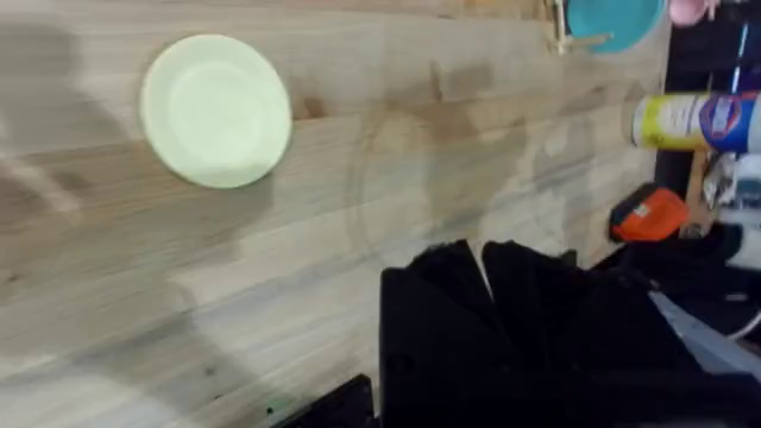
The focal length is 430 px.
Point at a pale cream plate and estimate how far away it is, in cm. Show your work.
Position in the image: (215, 107)
Edge pixels: (180, 41), (250, 182)
Span in pixels = √((250 − 180)² + (182 − 41)²) = 157 px
Actual span ≈ 11.5 cm
Distance from the camera = focal length × actual span / span in pixels = 430 × 11.5 / 157 = 31.5 cm
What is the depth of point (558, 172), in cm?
71.7
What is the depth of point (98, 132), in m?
0.291
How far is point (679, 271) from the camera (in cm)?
159.6
